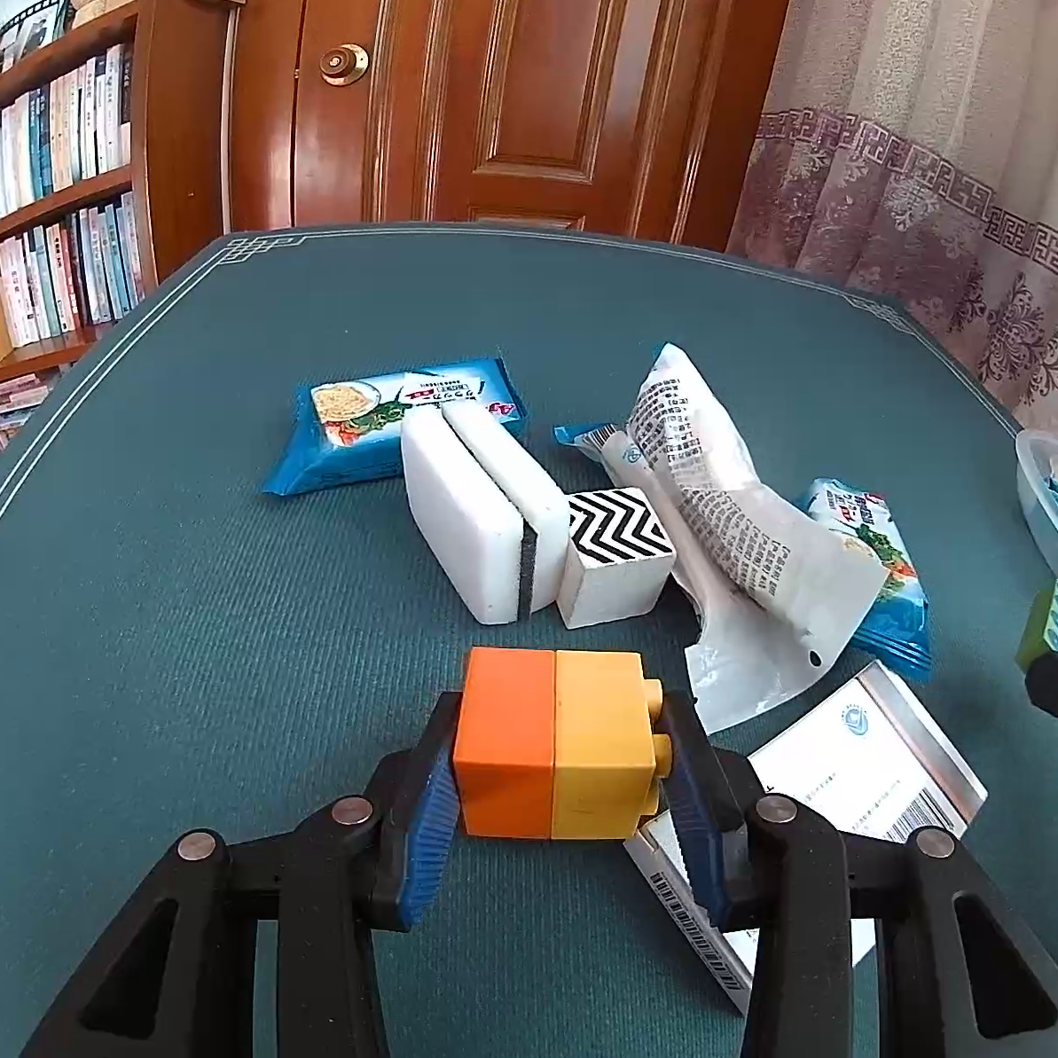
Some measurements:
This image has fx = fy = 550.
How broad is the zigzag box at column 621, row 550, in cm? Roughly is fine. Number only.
3
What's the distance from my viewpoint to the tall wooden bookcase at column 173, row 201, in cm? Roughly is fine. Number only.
47
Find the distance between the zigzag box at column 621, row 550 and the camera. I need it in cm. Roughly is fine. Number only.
15
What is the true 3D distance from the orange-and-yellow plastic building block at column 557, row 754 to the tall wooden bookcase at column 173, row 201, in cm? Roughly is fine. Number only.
84
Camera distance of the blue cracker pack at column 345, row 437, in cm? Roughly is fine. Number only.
18
